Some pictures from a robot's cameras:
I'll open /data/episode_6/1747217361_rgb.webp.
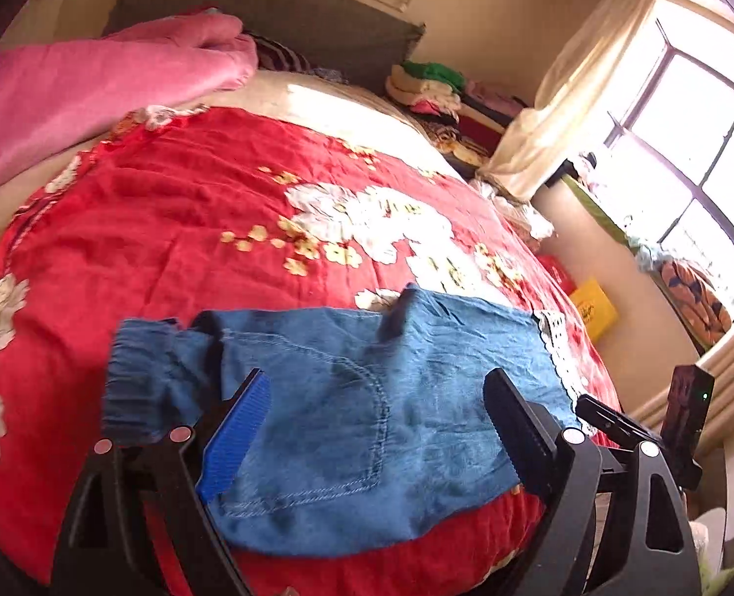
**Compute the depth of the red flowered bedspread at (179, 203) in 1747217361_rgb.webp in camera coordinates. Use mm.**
The camera is 263mm from the red flowered bedspread at (179, 203) in 1747217361_rgb.webp.

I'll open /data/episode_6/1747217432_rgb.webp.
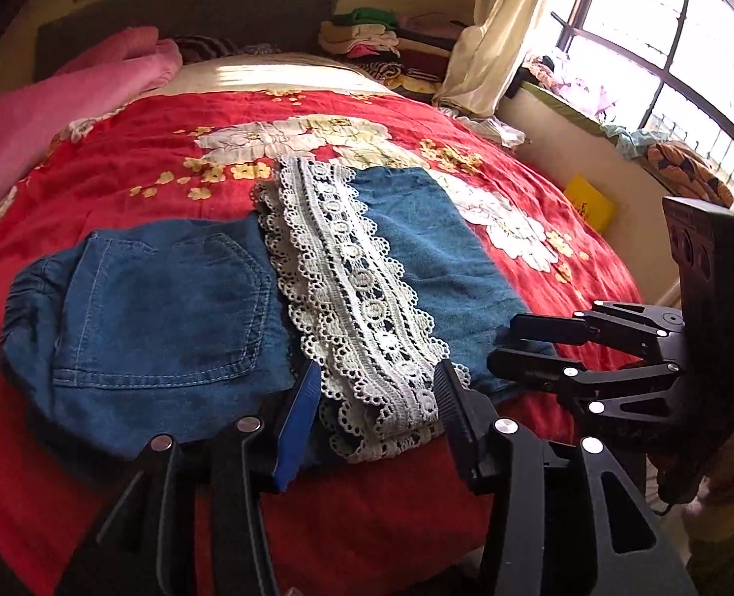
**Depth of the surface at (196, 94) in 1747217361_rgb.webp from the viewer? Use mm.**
About 523mm.

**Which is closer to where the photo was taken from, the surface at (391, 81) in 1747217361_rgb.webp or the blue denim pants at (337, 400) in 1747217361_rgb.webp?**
Should be the blue denim pants at (337, 400) in 1747217361_rgb.webp.

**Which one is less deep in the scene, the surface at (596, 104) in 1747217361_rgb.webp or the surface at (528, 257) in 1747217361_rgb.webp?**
The surface at (528, 257) in 1747217361_rgb.webp.

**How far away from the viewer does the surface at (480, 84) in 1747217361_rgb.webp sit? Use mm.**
Roughly 1620mm.

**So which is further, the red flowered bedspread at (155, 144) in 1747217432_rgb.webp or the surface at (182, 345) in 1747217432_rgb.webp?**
The red flowered bedspread at (155, 144) in 1747217432_rgb.webp is the farther one.

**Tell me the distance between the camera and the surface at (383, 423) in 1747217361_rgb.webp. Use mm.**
I'd estimate 196mm.

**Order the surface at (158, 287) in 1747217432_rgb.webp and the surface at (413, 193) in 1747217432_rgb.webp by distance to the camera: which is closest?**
The closer one is the surface at (158, 287) in 1747217432_rgb.webp.

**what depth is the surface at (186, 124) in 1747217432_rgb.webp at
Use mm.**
About 344mm from the camera.

